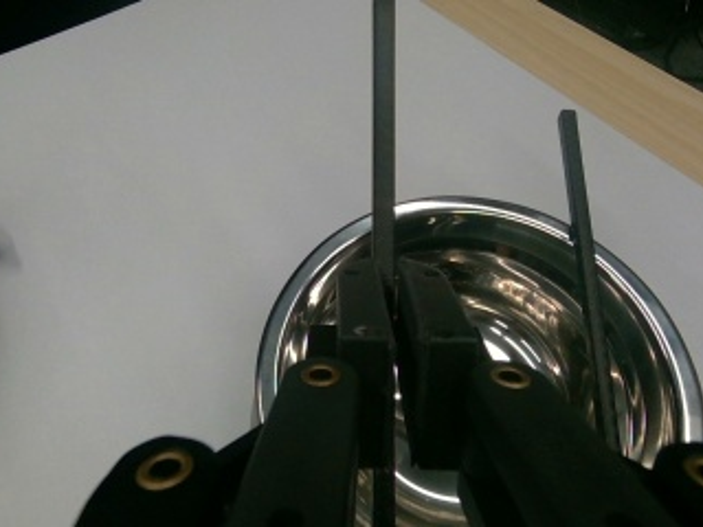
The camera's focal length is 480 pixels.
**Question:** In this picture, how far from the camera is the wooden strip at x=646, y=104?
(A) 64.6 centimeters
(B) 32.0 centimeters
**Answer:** B

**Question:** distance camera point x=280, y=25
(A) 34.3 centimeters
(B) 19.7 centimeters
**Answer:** A

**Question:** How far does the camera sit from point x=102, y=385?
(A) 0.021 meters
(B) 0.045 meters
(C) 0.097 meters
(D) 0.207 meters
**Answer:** D

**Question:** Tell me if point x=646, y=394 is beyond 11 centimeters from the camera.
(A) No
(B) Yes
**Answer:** B

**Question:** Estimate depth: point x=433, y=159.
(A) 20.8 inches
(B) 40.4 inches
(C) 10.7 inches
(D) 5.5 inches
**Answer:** C

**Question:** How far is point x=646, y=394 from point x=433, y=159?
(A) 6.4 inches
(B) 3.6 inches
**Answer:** A

